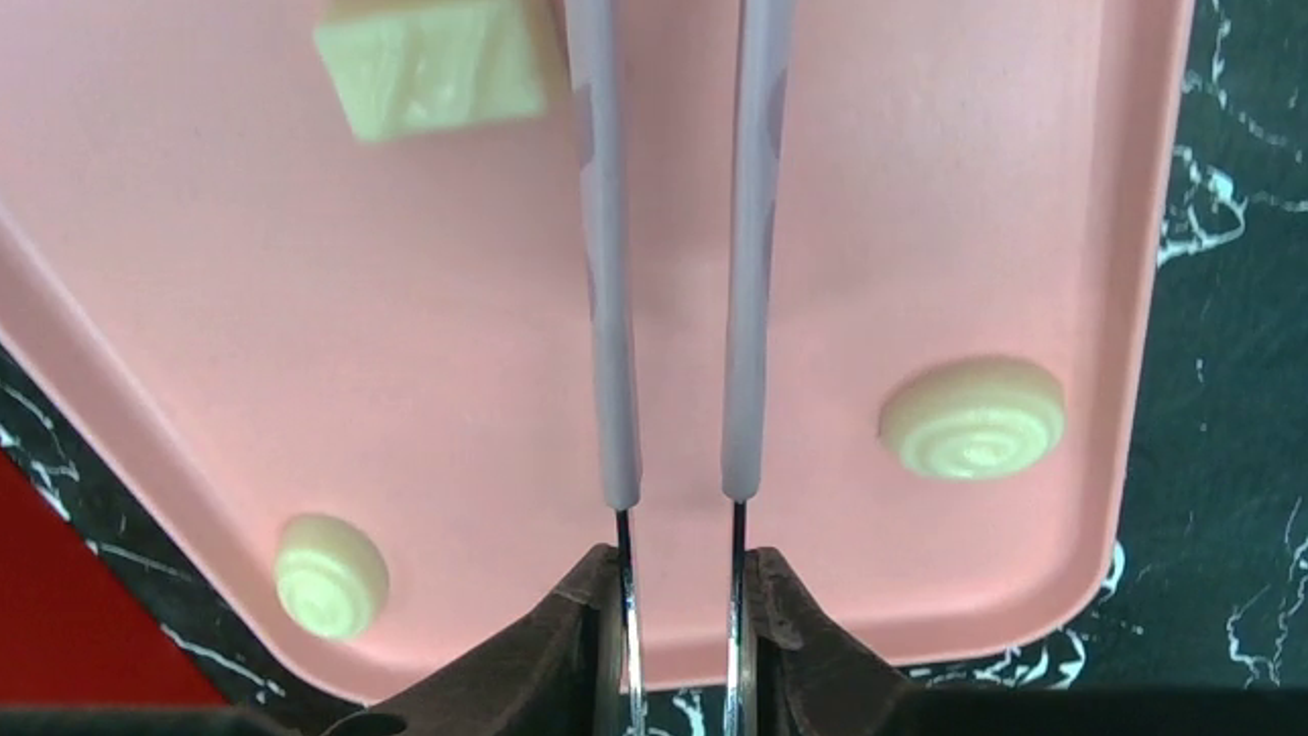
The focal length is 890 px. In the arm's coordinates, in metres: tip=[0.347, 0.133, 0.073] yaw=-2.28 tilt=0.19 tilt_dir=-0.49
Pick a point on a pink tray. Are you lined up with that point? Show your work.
Pink tray: at (285, 299)
Going straight down, the gripper lands at: (699, 380)
Offset right in the picture ≈ -0.084 m
Offset up in the picture ≈ 0.020 m
Picture right, in the arm's axes = (cos(yaw), sin(yaw)) = (cos(-2.28), sin(-2.28)) = (-0.651, -0.759)
Picture up, in the arm's axes = (-sin(yaw), cos(yaw)) = (0.759, -0.651)
Move = offset right × picture right + offset up × picture up = -0.084 × (-0.651, -0.759) + 0.020 × (0.759, -0.651) = (0.070, 0.051) m
Target = tip + move = (0.347, 0.133) + (0.070, 0.051) = (0.417, 0.184) m
Length of the move = √(0.070² + 0.051²) = 0.087 m
Lined up (within 0.02 m)? 0.087 ≥ 0.02, so no
